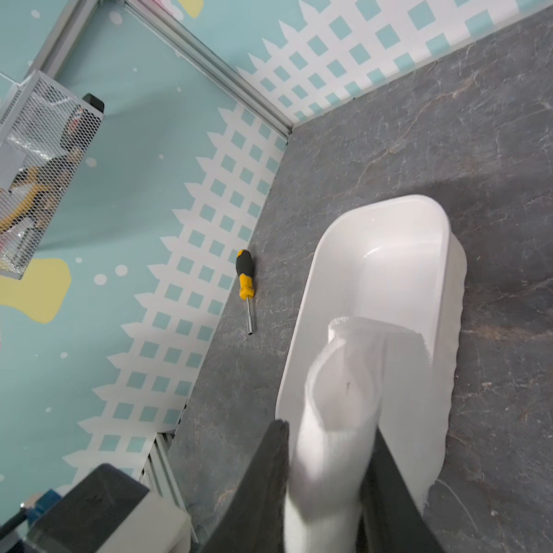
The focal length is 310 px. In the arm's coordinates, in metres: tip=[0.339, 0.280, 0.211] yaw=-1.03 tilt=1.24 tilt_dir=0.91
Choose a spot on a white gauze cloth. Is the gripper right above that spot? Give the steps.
White gauze cloth: pixel (320, 521)
Going straight down, the gripper lands at: (532, 478)
Offset right in the picture ~ 0.014 m (measured parallel to the ground, though from here the point appears left of the landing spot)
Offset up in the picture ~ -0.016 m
Picture right, in the arm's axes = (cos(yaw), sin(yaw)) = (cos(-1.03), sin(-1.03)) = (0.515, -0.857)
Picture up, in the arm's axes = (-sin(yaw), cos(yaw)) = (0.857, 0.515)
Move = offset right * picture right + offset up * picture up = 0.014 * (0.515, -0.857) + (-0.016) * (0.857, 0.515) = (-0.007, -0.020) m
New position = tip + move = (0.339, 0.280) + (-0.007, -0.020) = (0.332, 0.260) m
Length of the move = sqrt((-0.007)**2 + (-0.020)**2) = 0.021 m
Lined up (within 0.02 m)? 0.021 >= 0.02, so no
